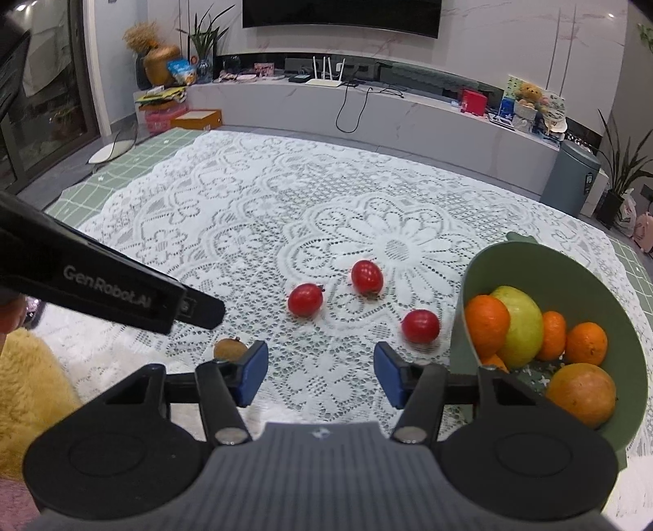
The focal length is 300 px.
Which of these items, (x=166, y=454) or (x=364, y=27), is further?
(x=364, y=27)

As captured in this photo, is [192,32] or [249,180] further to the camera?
[192,32]

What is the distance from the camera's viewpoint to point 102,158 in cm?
108.5

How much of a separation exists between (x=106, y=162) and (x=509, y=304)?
59.15 inches

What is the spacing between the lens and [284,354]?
24.2 cm

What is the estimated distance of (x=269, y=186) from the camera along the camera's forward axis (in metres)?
0.429

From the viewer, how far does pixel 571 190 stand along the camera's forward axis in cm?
111.1

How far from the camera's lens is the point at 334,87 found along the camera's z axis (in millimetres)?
1472

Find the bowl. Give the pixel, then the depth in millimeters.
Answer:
(531,249), 230 millimeters

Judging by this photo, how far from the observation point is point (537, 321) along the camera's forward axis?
0.201 m

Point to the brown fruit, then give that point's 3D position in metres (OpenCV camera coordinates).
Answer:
[229,349], at (-0.068, 0.055, 0.216)

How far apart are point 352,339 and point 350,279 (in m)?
0.071

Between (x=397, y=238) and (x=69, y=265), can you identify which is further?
(x=397, y=238)

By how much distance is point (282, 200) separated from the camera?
40.3 cm

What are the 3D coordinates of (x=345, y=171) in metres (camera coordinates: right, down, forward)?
(0.037, -0.167, 0.474)

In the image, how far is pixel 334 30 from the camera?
140.8cm

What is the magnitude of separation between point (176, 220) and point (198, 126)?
67.12 inches

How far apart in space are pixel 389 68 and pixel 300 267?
1.802 m

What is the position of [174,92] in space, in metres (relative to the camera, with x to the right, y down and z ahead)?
(-1.014, -1.251, 1.653)
